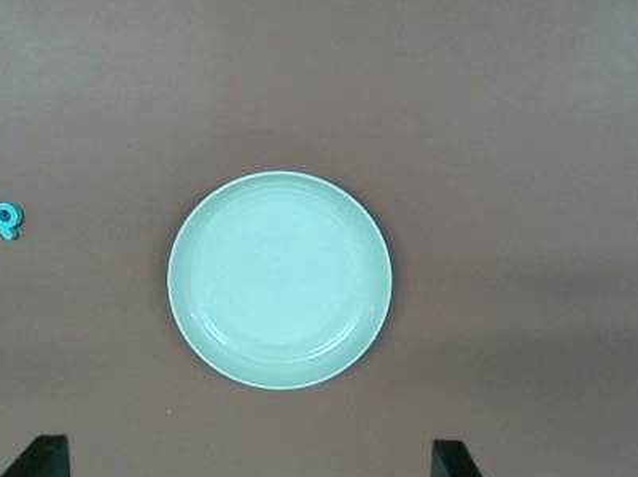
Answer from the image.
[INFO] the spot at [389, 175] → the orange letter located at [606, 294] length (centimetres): Not in view.
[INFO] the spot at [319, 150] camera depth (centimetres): 54.9
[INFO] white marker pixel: No white marker in this image.
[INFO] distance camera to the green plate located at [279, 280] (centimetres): 56.4
